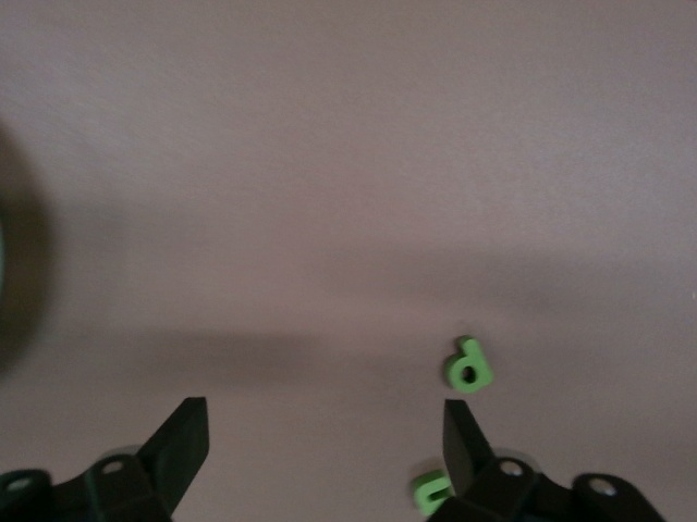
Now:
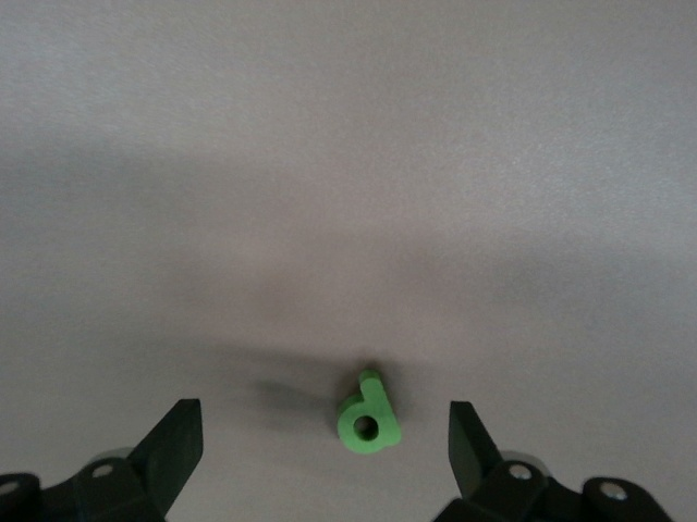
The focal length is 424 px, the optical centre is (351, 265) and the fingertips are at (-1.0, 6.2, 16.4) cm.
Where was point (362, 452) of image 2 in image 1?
[465, 392]
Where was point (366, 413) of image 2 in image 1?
[469, 364]
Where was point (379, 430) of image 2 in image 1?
[478, 375]
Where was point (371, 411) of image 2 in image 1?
[473, 363]
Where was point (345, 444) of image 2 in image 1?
[454, 386]
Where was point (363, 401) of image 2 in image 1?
[466, 356]
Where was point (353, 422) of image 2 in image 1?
[460, 371]
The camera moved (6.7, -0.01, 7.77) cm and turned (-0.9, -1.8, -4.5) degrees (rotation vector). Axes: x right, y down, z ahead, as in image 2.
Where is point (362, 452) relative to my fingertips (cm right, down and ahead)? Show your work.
In image 1: (465, 392)
Lens distortion: small
Without the rotation = (465, 392) rotated by (0.9, 1.8, 4.5) degrees = (469, 395)
Parallax in x = 469 - 362 = 107 px
Pixels from centre = 469 - 351 = 118 px
Depth = (focal length * move right - pixels from centre * move ahead) / parallax = (424 * 6.7 - 118 * 7.77) / 107 = (2840.8 - 916.86) / 107 = 1923.94 / 107 = 18.0 cm
Right of the camera = (x - centre x) * depth / focal length = (362 - 351) * 18.0 / 424 = 0.5 cm
Down from the camera = (y - centre y) * depth / focal length = (452 - 265) * 18.0 / 424 = 7.9 cm
Offset = (right, down, depth) - fingertips = (0.5, 7.9, 18.0) - (-1.0, 6.2, 16.4) = (1.5, 1.7, 1.6) cm
Is that point where the fingertips would close? no
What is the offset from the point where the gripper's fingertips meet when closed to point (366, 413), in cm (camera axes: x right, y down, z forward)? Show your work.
In image 1: (469, 364)
Lens distortion: small
Without the rotation = (469, 364) rotated by (0.9, 1.8, 4.5) degrees = (475, 367)
Parallax in x = 475 - 366 = 109 px
Pixels from centre = 475 - 351 = 124 px
Depth = (focal length * move right - pixels from centre * move ahead) / parallax = (424 * 6.7 - 124 * 7.77) / 109 = (2840.8 - 963.48) / 109 = 1877.32 / 109 = 17.2 cm
Right of the camera = (x - centre x) * depth / focal length = (366 - 351) * 17.2 / 424 = 0.6 cm
Down from the camera = (y - centre y) * depth / focal length = (413 - 265) * 17.2 / 424 = 6.0 cm
Offset = (right, down, depth) - fingertips = (0.6, 6.0, 17.2) - (-1.0, 6.2, 16.4) = (1.6, -0.2, 0.8) cm
Is that point where the fingertips would close? maybe
